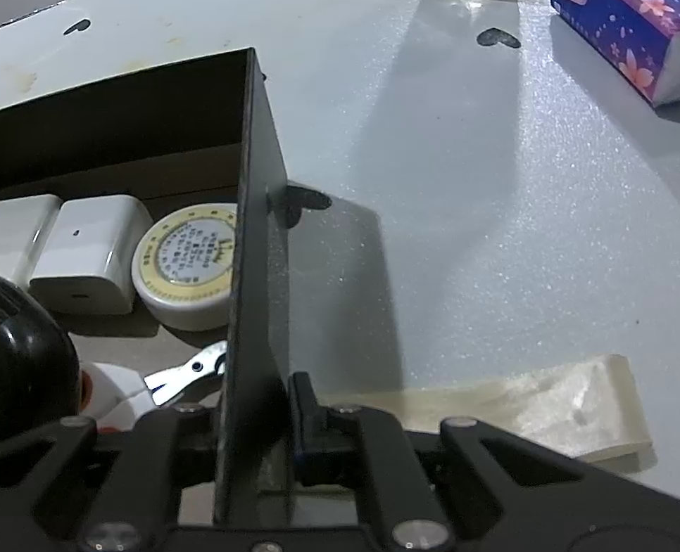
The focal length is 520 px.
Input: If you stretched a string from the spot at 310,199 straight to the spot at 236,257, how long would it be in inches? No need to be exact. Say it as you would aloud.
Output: five inches
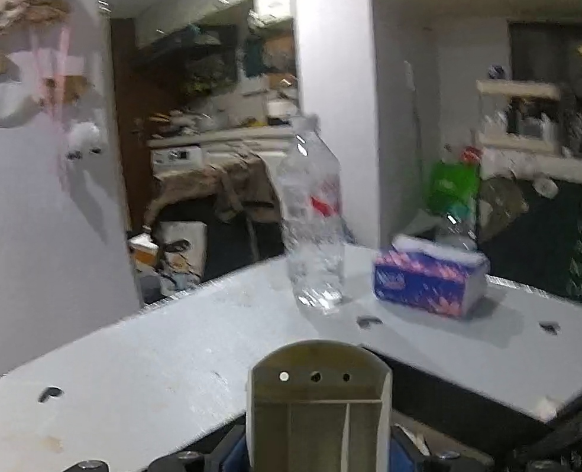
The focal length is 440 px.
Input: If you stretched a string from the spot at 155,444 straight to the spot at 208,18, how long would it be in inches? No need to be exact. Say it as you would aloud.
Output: one hundred nine inches
